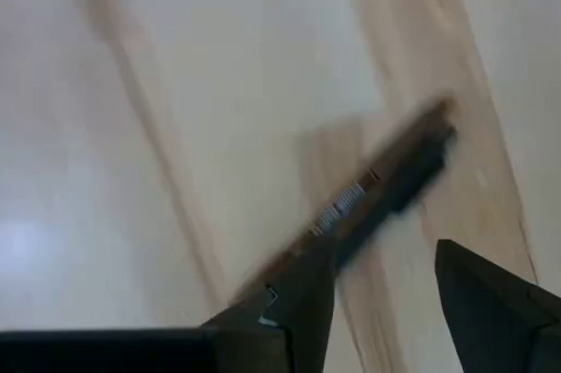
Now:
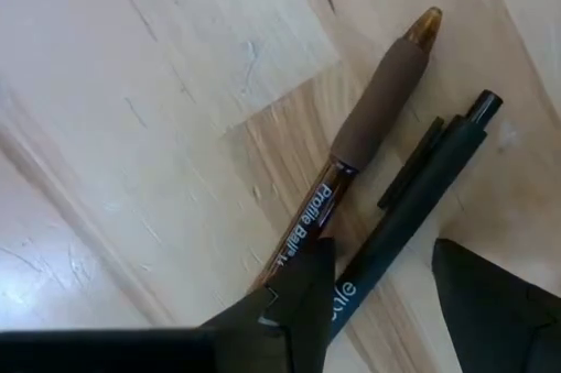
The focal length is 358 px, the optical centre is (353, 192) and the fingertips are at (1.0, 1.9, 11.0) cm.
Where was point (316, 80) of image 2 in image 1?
[365, 120]
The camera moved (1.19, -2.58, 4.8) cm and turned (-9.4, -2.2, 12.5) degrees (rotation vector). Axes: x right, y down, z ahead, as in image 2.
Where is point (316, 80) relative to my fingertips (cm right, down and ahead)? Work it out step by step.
In image 1: (365, 120)
Lens distortion: small
Corrected for the turn = (365, 120) rotated by (9.4, 2.2, -12.5) degrees = (356, 54)
Shift in x = 356 - 316 = 40 px
Pixels from centre = 356 - 353 = 3 px
Depth = (focal length * move right - pixels from centre * move ahead) / shift = (358 * 1.19 - 3 * 4.8) / 40 = (426.02 - 14.4) / 40 = 411.62 / 40 = 10.3 cm
Right of the camera = (x - centre x) * depth / focal length = (316 - 353) * 10.3 / 358 = -1.1 cm
Down from the camera = (y - centre y) * depth / focal length = (80 - 192) * 10.3 / 358 = -3.2 cm
Offset = (right, down, depth) - fingertips = (-1.1, -3.2, 10.3) - (1.0, 1.9, 11.0) = (-2.1, -5.1, -0.7) cm
Between the fingers? no
